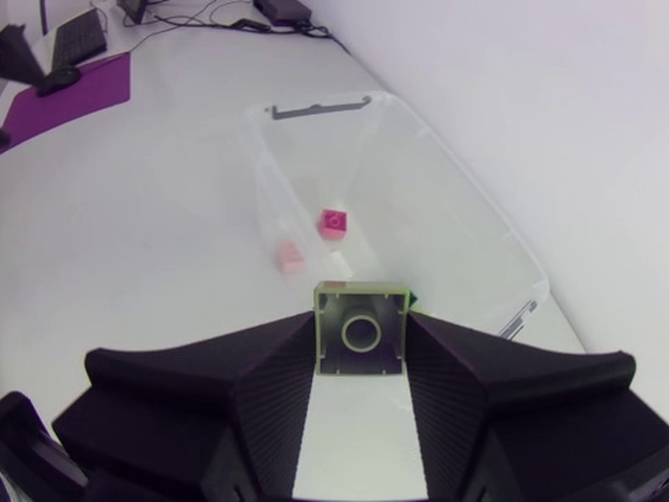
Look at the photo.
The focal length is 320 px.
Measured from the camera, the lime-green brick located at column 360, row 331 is 0.10 m away.
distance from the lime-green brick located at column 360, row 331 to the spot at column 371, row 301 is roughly 0.01 m
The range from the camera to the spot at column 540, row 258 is 0.50 m.
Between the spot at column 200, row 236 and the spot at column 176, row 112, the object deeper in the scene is the spot at column 176, row 112.
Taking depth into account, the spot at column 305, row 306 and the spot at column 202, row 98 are 0.43 m apart.
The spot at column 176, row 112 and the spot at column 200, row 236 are 0.27 m apart.
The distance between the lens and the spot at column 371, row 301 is 0.10 m.
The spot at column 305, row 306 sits 0.37 m from the camera.
